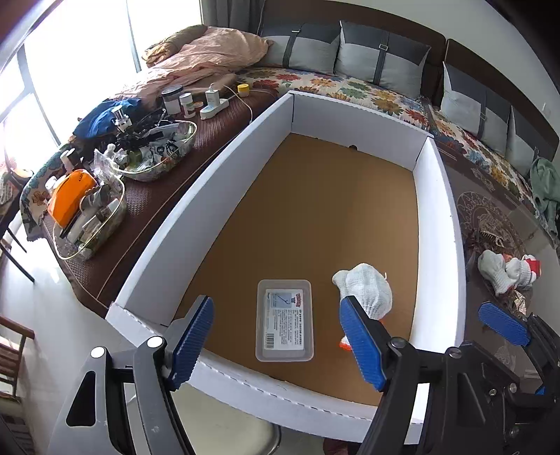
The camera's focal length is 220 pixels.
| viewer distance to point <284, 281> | 9.1 inches |
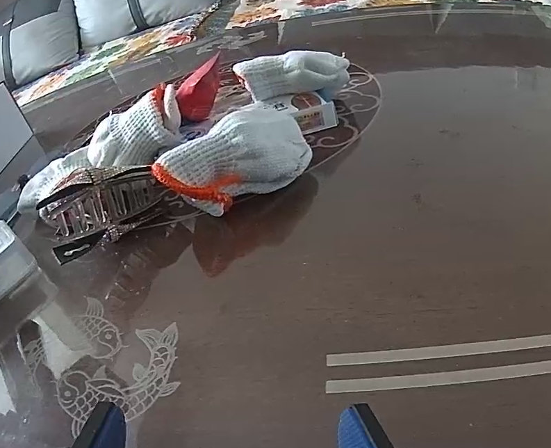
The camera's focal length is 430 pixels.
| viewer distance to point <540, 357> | 6.2 inches |
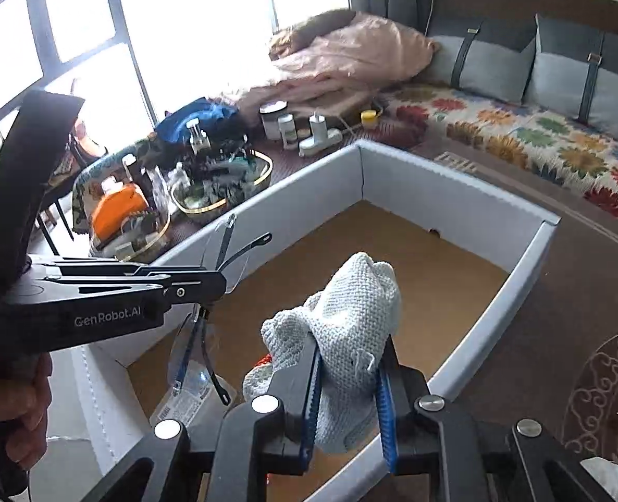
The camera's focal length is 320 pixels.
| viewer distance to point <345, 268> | 4.6 inches |
